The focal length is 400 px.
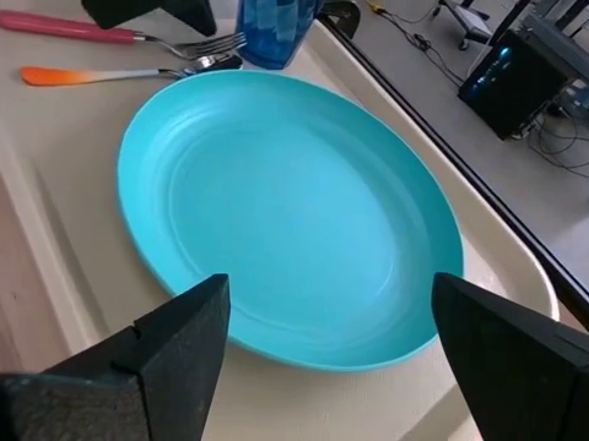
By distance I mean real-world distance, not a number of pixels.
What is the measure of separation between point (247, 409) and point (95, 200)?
155mm

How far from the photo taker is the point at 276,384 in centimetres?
22.5

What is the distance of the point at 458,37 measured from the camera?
10.943ft

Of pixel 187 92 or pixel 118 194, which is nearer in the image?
pixel 118 194

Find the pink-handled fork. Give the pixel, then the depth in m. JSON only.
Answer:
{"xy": [70, 25], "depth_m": 0.317}

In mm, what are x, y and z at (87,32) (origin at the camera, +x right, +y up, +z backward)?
(-169, 154, -323)

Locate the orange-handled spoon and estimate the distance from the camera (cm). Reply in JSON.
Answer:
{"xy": [95, 75], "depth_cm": 30.7}

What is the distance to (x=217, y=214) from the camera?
268mm

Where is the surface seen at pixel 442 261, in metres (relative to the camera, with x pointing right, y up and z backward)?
(0.112, -0.031, -0.299)

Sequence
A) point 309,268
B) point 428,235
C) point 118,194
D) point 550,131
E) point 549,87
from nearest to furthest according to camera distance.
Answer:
point 118,194, point 309,268, point 428,235, point 549,87, point 550,131

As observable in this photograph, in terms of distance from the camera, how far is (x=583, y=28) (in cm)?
248.8

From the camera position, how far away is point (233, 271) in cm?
24.8

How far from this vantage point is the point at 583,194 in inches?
97.01

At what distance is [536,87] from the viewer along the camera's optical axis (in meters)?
2.362

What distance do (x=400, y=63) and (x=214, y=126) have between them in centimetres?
264.8

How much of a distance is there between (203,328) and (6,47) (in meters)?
0.322

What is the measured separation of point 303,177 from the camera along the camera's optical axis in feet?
1.043

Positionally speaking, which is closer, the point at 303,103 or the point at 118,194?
the point at 118,194

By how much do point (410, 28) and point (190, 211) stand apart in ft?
10.995
